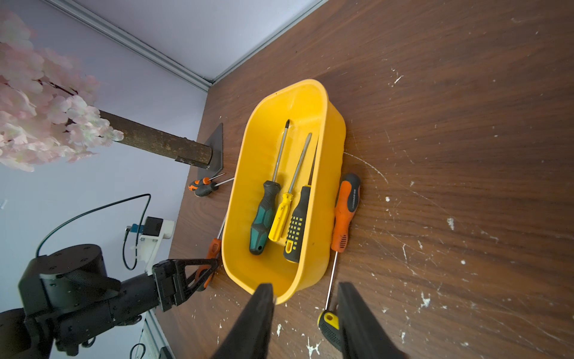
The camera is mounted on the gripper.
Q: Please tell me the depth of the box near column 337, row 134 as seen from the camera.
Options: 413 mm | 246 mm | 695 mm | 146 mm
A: 246 mm
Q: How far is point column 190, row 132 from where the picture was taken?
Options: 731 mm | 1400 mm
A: 731 mm
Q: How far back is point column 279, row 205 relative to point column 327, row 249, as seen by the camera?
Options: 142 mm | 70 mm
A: 70 mm
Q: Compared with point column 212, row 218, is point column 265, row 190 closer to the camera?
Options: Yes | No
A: Yes
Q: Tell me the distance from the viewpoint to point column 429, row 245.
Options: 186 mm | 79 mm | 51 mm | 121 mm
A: 186 mm
